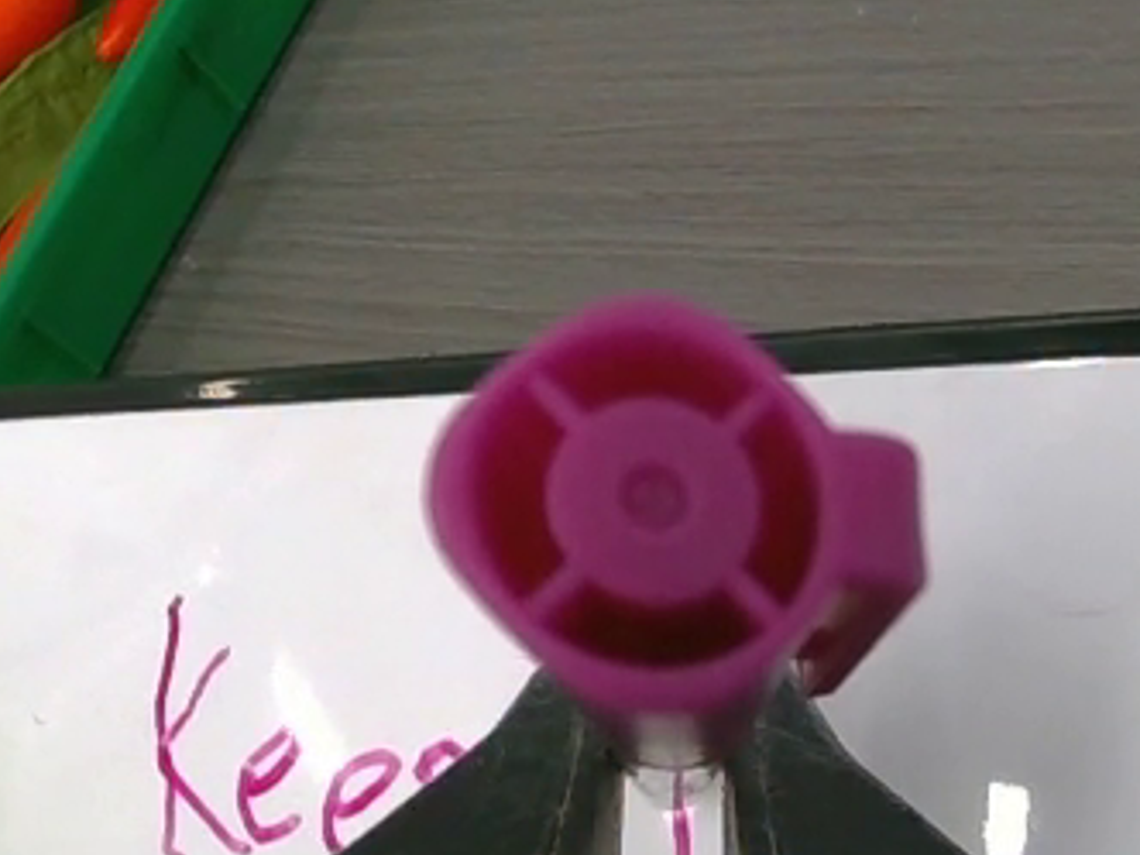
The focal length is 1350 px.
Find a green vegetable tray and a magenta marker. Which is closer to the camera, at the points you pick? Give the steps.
Green vegetable tray: at (56, 317), depth ~ 47.3 cm
Magenta marker: at (643, 499), depth ~ 5.8 cm
Depths: 5.8 < 47.3
Answer: magenta marker
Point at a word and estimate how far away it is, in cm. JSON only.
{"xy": [369, 774], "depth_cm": 22.2}
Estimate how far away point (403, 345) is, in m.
0.47
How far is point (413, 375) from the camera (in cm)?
20.7
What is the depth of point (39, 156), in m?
0.50
